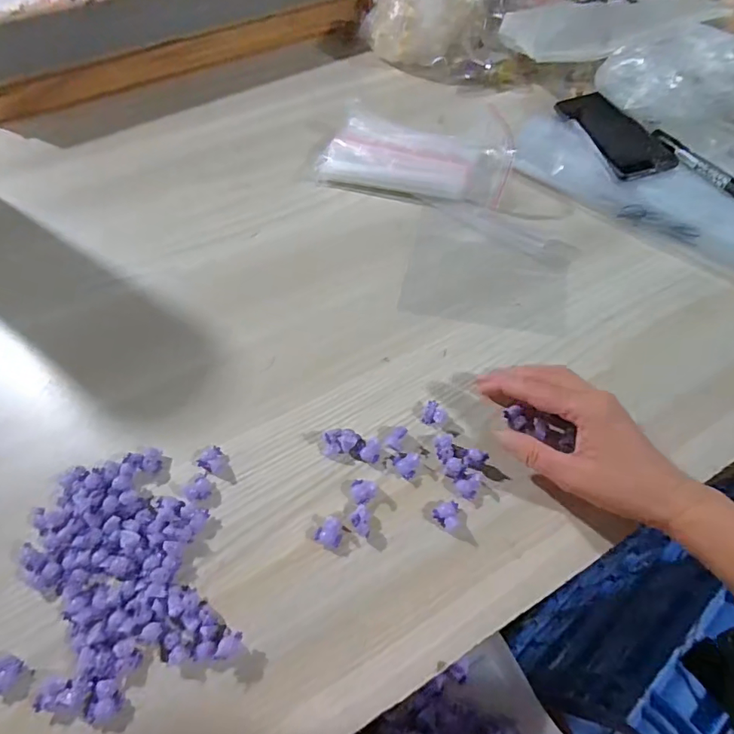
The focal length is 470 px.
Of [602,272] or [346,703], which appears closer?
[346,703]

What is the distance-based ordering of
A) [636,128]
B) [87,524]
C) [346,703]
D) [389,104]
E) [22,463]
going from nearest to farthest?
1. [346,703]
2. [87,524]
3. [22,463]
4. [636,128]
5. [389,104]

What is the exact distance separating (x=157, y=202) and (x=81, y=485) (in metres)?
0.321

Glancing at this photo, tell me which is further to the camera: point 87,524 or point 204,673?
point 87,524

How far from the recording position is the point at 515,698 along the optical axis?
12.65 inches

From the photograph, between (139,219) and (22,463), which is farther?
(139,219)

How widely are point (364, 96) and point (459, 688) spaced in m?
0.687

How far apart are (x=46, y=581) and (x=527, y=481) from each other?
0.342 metres

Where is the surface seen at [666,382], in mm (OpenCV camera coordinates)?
(252, 13, 392)

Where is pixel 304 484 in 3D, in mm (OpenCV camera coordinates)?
(-47, 89, 355)

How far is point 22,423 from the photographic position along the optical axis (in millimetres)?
389

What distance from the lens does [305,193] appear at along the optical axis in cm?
54.3

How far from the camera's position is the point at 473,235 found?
19.18 inches

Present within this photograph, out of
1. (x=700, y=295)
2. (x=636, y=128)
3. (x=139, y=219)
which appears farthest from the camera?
(x=636, y=128)

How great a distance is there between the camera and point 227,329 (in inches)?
16.86

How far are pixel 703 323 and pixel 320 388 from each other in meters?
0.350

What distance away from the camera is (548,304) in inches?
17.32

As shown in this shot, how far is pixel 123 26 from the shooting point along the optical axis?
0.614 m

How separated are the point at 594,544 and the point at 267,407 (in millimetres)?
267

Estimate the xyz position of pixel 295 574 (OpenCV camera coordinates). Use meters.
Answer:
(-0.049, 0.142, 0.319)

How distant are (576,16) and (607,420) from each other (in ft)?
1.852

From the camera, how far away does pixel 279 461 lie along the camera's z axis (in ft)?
1.196

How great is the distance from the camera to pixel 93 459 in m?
0.367
